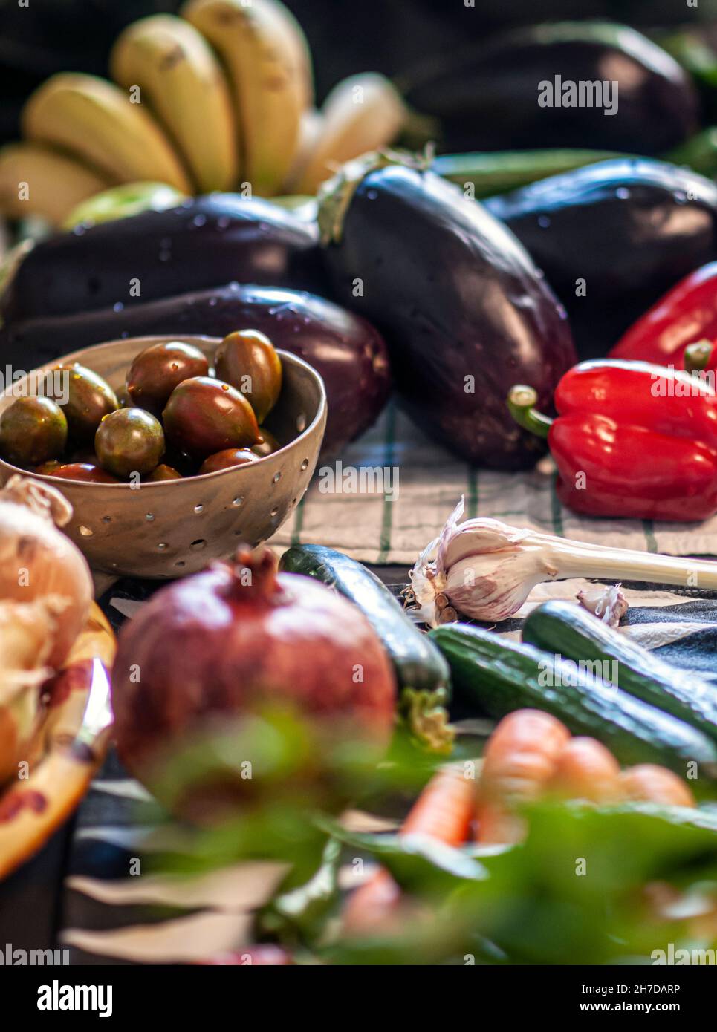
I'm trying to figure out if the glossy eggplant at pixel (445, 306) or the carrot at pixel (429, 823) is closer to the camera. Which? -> the carrot
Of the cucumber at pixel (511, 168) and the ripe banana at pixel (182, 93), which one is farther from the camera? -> the ripe banana
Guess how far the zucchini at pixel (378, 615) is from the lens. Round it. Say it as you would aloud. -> fifty-four centimetres
